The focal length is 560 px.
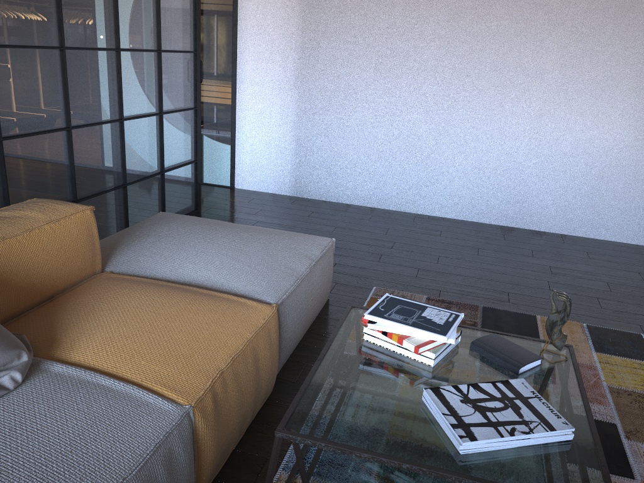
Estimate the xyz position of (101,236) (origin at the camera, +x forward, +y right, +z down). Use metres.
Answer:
(3.15, -1.24, -0.05)

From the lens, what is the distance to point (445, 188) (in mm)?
4645

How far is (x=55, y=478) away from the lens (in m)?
1.16

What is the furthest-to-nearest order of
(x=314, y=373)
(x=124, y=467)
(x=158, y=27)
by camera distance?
(x=158, y=27) > (x=314, y=373) > (x=124, y=467)

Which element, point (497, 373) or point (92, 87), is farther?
point (92, 87)

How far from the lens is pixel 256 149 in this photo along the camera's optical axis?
501cm

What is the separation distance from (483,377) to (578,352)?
4.11ft

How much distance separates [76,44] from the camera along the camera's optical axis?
8.93 ft

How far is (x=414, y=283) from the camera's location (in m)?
3.31

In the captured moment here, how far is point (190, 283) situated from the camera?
223cm

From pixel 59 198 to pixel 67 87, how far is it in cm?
54

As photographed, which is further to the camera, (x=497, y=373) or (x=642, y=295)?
(x=642, y=295)

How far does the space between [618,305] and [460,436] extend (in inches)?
92.7

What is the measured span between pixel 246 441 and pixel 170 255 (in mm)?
893

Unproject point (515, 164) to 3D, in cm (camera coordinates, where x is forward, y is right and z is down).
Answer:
(444, 154, -64)

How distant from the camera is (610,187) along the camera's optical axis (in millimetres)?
4292

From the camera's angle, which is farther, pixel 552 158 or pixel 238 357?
pixel 552 158

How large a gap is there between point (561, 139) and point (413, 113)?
116 cm

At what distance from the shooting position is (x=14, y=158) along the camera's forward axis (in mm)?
2464

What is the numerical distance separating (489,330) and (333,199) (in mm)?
3167

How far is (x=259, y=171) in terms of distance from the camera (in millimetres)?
5065

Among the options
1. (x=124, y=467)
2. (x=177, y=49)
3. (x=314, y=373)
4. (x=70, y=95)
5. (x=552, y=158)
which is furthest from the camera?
(x=552, y=158)

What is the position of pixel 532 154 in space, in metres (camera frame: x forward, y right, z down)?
(4.37, 1.65, -0.71)
